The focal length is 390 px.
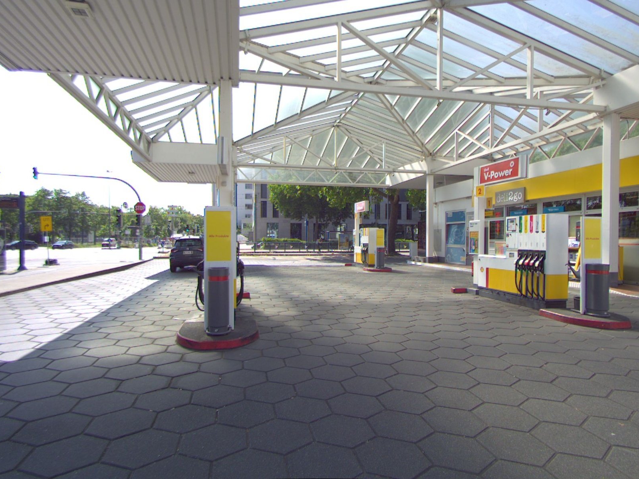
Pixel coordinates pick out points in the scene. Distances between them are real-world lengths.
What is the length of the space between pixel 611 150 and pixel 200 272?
1205 centimetres

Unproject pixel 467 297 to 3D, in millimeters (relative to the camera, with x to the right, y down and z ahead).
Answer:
(3403, 1291, 9014)

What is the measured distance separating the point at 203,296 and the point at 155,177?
842 inches

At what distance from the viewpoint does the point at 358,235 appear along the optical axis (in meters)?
19.9

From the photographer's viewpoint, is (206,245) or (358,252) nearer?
(206,245)

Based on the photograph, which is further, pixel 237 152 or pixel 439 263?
pixel 237 152

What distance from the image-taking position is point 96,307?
7782 mm

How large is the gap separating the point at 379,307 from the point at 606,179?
846cm

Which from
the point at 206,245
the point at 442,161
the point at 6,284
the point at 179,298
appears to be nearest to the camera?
the point at 206,245

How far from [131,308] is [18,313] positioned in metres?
1.84

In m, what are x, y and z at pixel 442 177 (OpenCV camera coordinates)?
(6.97, -3.41, 22.35)

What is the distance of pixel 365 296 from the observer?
9488mm

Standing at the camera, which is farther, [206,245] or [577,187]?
[577,187]

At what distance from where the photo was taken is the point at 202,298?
227 inches

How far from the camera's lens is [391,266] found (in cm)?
1873

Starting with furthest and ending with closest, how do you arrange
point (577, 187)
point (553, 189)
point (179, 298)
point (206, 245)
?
1. point (553, 189)
2. point (577, 187)
3. point (179, 298)
4. point (206, 245)

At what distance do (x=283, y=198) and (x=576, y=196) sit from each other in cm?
5882

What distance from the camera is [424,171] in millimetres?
22255

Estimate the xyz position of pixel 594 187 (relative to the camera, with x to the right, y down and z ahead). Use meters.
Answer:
(8.98, -1.64, 12.82)

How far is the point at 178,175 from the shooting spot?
24.2 metres

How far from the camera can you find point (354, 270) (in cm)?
1580

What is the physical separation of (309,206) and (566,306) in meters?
60.9

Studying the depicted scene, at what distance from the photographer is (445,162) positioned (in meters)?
20.2
